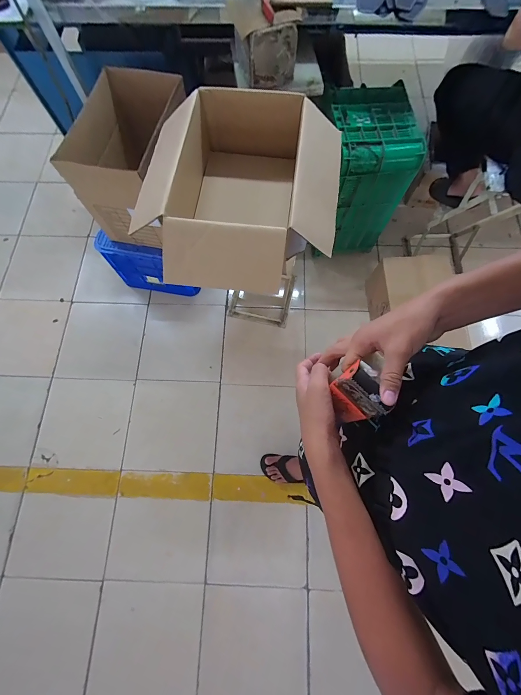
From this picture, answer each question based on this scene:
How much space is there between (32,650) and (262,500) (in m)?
0.941

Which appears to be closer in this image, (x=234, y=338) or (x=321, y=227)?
(x=321, y=227)

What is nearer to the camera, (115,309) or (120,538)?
(120,538)

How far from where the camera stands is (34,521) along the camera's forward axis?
3.794ft

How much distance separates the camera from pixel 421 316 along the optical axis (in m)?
0.312

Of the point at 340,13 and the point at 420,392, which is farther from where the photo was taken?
the point at 340,13

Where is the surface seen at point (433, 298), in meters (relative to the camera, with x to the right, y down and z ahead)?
(0.188, -0.053, 0.312)

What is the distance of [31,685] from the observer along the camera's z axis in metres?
0.978

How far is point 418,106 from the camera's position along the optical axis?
174.3 cm

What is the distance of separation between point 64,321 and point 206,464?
99.4 cm

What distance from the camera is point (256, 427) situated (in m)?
1.276

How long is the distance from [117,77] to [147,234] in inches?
21.33

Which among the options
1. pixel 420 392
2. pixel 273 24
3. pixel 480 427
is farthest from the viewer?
pixel 273 24

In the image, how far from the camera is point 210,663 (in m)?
1.024

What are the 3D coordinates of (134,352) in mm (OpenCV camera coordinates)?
(-604, 23, 1374)

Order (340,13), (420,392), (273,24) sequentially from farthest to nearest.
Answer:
1. (340,13)
2. (273,24)
3. (420,392)

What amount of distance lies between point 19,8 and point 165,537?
175.1 cm

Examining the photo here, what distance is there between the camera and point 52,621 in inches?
41.23

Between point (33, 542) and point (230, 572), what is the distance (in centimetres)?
77.8

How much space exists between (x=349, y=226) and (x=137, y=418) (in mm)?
1289

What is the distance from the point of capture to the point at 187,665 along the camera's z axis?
1024mm

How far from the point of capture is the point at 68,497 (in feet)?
4.049

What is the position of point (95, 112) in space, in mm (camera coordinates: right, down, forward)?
(-581, -827, 1011)
